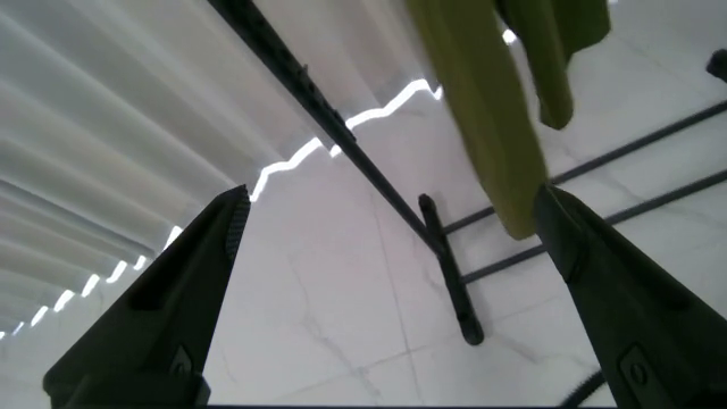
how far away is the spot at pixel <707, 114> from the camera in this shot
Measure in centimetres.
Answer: 77.5 centimeters
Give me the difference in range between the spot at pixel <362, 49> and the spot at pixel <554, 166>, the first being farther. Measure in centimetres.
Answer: 26.2 centimeters
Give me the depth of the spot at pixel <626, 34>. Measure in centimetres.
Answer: 98.6 centimeters
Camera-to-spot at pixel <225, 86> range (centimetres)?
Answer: 115.5 centimeters
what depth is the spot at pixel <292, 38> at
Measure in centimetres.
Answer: 109.9 centimeters
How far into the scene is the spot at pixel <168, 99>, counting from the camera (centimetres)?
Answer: 114.4 centimeters
